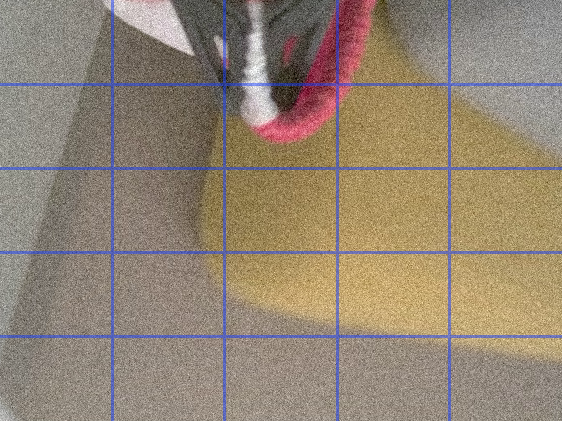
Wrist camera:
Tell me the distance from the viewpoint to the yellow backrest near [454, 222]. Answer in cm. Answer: 79.2 cm
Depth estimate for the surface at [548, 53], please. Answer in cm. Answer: 58.0 cm
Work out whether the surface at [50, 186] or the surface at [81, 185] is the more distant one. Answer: the surface at [50, 186]
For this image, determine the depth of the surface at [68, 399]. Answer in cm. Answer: 73.3 cm
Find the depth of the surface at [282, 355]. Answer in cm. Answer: 96.7 cm
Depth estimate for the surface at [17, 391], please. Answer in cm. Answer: 75.3 cm
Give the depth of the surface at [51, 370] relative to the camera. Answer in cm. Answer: 72.3 cm
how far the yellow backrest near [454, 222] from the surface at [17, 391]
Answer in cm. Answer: 69.8 cm
